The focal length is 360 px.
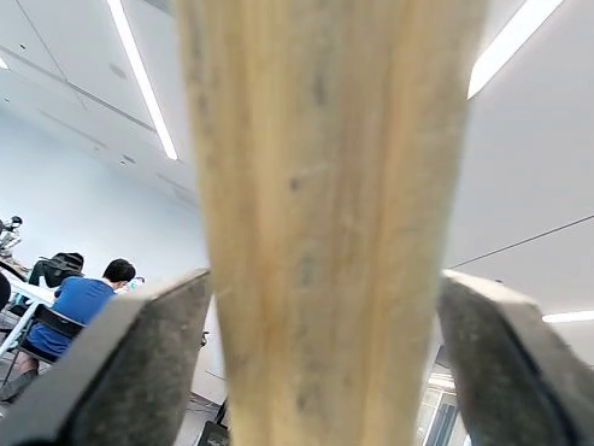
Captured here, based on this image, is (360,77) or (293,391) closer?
(360,77)

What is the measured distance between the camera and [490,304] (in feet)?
0.231

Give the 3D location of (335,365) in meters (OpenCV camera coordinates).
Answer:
(0.008, 0.031, 0.076)

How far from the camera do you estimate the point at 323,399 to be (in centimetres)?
7.9

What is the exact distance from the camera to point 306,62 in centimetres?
5.6

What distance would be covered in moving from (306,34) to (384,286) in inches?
1.79

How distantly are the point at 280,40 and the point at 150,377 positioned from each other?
2.48 inches

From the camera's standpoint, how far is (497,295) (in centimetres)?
7.3

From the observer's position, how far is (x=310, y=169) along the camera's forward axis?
0.063 metres

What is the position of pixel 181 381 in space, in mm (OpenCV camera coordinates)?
(-26, 36, 82)

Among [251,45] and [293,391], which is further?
[293,391]

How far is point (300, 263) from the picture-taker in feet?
0.229

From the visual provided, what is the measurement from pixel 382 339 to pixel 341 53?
0.054 metres

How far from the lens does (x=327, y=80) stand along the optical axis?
0.187 ft

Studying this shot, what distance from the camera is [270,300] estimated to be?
7.3 centimetres

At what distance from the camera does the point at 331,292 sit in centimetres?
7.1

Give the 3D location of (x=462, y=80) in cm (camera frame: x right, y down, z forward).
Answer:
(2.6, -2.2, 5.7)

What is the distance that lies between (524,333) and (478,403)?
19 mm

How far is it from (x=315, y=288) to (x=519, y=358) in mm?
37
